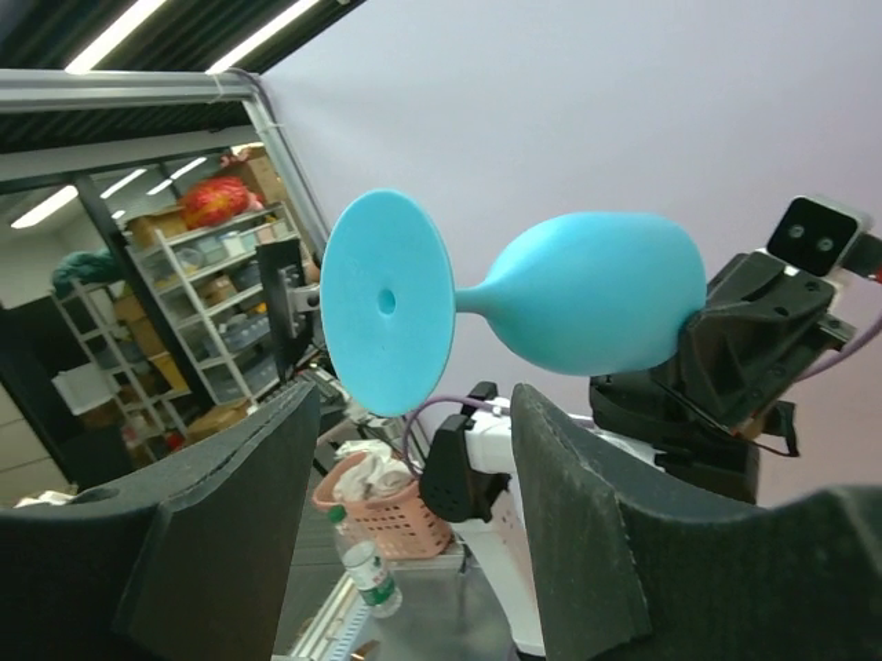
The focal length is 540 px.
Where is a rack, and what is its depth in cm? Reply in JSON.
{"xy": [142, 413], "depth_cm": 455.3}
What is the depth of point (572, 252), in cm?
22.5
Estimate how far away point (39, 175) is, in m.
3.63
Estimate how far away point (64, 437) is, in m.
3.52
